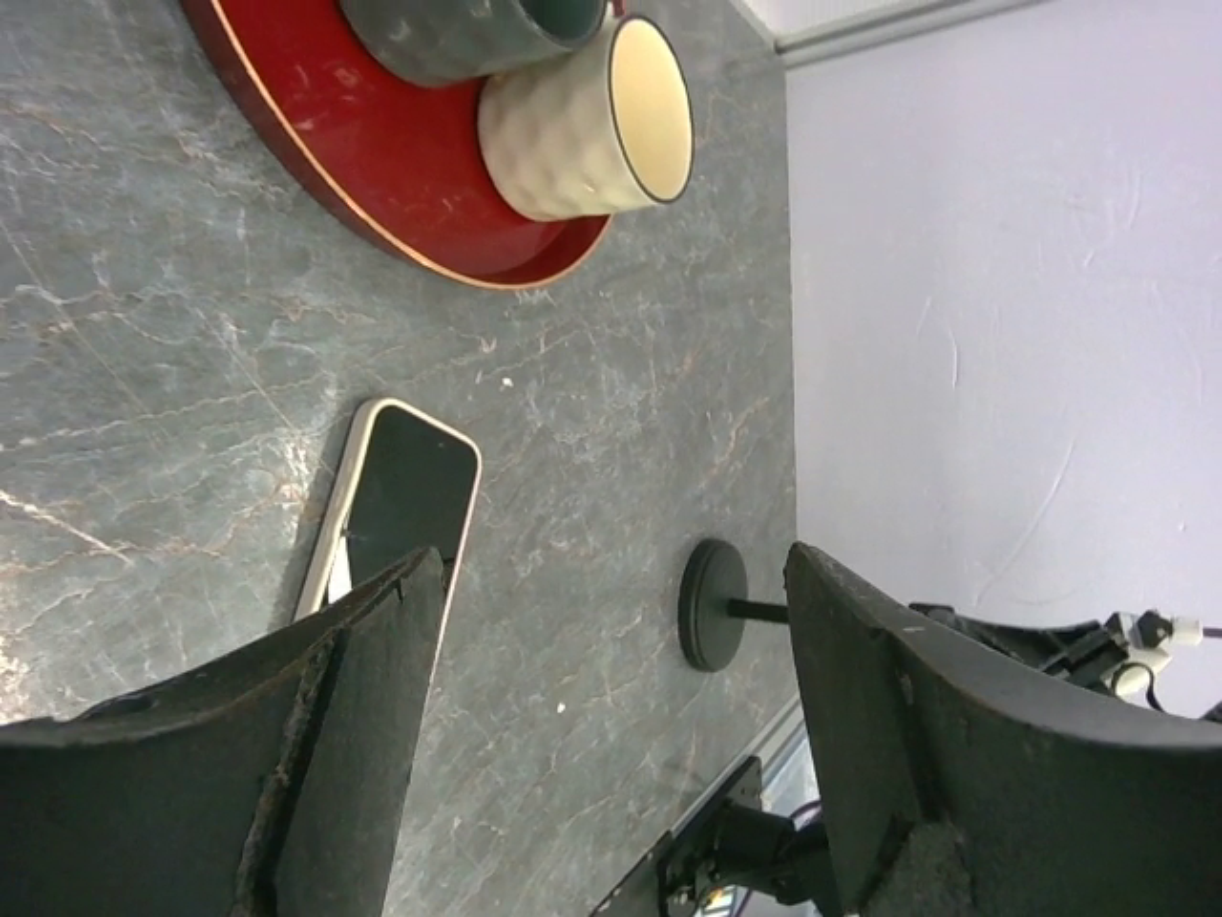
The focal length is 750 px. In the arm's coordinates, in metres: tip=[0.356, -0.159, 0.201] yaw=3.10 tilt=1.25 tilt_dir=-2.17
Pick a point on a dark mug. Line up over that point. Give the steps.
Dark mug: at (434, 42)
Where the gripper would land: (139, 536)
Error right in the image ≈ 0.084 m
Error up in the image ≈ 0.202 m
Image right, in the arm's axes = (cos(yaw), sin(yaw)) = (cos(3.10), sin(3.10)) = (-0.999, 0.042)
Image up, in the arm's axes = (-sin(yaw), cos(yaw)) = (-0.042, -0.999)
Move = error right * image right + error up * image up = 0.084 * (-0.999, 0.042) + 0.202 * (-0.042, -0.999) = (-0.092, -0.198) m
Goal = tip + move = (0.356, -0.159) + (-0.092, -0.198) = (0.264, -0.357) m
Length of the move = sqrt((-0.092)^2 + (-0.198)^2) = 0.218 m
Lined up already (within 0.02 m)? 0.218 >= 0.02, so no
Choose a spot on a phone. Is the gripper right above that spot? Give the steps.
Phone: at (409, 469)
Where the gripper would land: (139, 536)
Error right in the image ≈ 0.110 m
Error up in the image ≈ 0.028 m
Image right, in the arm's axes = (cos(yaw), sin(yaw)) = (cos(3.10), sin(3.10)) = (-0.999, 0.042)
Image up, in the arm's axes = (-sin(yaw), cos(yaw)) = (-0.042, -0.999)
Move = error right * image right + error up * image up = 0.110 * (-0.999, 0.042) + 0.028 * (-0.042, -0.999) = (-0.111, -0.023) m
Goal = tip + move = (0.356, -0.159) + (-0.111, -0.023) = (0.245, -0.182) m
Length of the move = sqrt((-0.111)^2 + (-0.023)^2) = 0.113 m
Lined up (within 0.02 m)? 0.113 >= 0.02, so no
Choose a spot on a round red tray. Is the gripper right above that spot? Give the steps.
Round red tray: at (384, 148)
Where the gripper would land: (139, 536)
Error right in the image ≈ 0.093 m
Error up in the image ≈ 0.171 m
Image right, in the arm's axes = (cos(yaw), sin(yaw)) = (cos(3.10), sin(3.10)) = (-0.999, 0.042)
Image up, in the arm's axes = (-sin(yaw), cos(yaw)) = (-0.042, -0.999)
Move = error right * image right + error up * image up = 0.093 * (-0.999, 0.042) + 0.171 * (-0.042, -0.999) = (-0.100, -0.167) m
Goal = tip + move = (0.356, -0.159) + (-0.100, -0.167) = (0.256, -0.326) m
Length of the move = sqrt((-0.100)^2 + (-0.167)^2) = 0.195 m
Lined up (within 0.02 m)? 0.195 >= 0.02, so no
